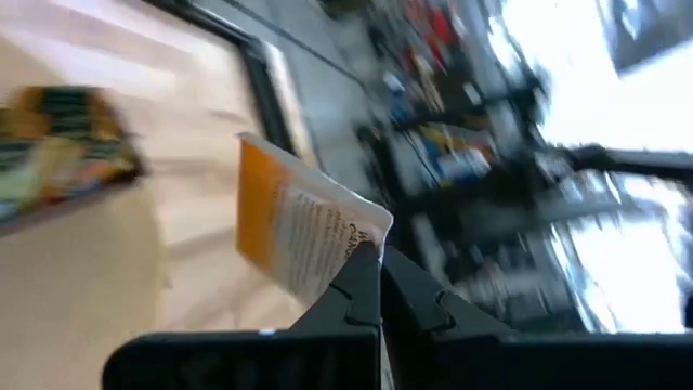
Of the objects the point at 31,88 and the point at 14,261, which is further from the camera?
the point at 14,261

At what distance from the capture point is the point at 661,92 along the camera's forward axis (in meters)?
3.304

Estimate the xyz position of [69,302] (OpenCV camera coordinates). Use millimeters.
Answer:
(-228, 85, 283)

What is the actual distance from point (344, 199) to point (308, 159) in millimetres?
658

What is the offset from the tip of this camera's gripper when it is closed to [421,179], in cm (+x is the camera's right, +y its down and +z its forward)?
(21.5, -7.9, 98.2)

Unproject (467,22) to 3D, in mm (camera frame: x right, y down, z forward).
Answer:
(1421, -2126, 4198)

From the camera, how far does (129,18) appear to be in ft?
1.390

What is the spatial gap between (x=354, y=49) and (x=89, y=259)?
191.81 inches

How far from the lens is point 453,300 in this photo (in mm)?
70

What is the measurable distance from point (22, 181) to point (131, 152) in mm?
84

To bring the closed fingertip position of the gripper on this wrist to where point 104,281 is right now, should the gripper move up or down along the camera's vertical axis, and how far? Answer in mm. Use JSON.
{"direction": "down", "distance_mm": 55}

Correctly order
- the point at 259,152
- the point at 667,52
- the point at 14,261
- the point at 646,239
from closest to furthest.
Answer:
the point at 259,152 → the point at 14,261 → the point at 646,239 → the point at 667,52

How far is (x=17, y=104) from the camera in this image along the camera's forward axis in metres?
0.221

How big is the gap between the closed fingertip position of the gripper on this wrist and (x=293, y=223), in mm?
33

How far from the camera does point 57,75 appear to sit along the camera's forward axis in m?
0.325

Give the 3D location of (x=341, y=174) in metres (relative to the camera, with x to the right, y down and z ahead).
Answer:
(-0.072, -0.218, 3.253)

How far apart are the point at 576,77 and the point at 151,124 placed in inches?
173.06

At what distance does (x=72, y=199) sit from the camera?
0.265 metres

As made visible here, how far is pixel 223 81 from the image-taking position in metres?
0.565

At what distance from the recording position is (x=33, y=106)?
0.746 ft

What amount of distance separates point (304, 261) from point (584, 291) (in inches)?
142.81

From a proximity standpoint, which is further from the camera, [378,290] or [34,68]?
[34,68]

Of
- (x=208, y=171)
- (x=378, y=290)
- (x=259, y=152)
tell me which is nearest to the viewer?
(x=378, y=290)

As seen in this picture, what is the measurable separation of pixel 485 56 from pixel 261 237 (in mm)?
4632

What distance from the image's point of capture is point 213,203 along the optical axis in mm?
470

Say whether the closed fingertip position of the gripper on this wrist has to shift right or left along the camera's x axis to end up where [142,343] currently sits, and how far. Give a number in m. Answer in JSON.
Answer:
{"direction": "left", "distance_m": 0.031}

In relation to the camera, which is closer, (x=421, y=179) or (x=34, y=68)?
(x=34, y=68)
